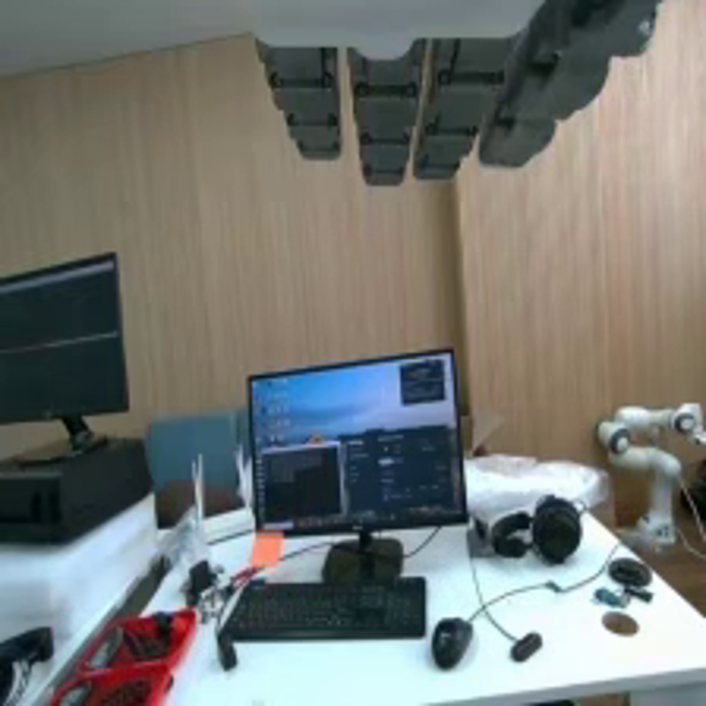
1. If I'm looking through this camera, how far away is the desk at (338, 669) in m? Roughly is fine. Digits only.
0.8
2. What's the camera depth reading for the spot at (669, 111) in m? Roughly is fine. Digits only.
2.6
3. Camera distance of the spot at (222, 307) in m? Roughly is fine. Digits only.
2.9
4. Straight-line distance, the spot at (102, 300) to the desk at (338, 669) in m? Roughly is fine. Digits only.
0.9
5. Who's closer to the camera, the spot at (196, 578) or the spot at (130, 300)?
spot at (196, 578)
